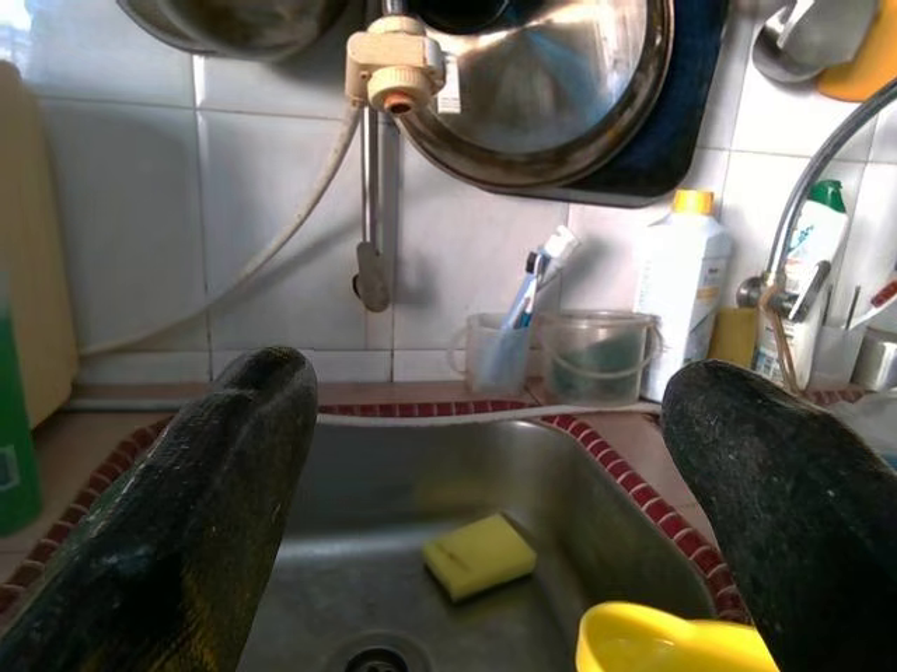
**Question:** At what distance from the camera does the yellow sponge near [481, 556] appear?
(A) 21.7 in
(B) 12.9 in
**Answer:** A

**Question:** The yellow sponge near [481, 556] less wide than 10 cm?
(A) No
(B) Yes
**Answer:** B

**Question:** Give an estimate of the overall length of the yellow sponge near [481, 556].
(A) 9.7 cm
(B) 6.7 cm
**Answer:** A

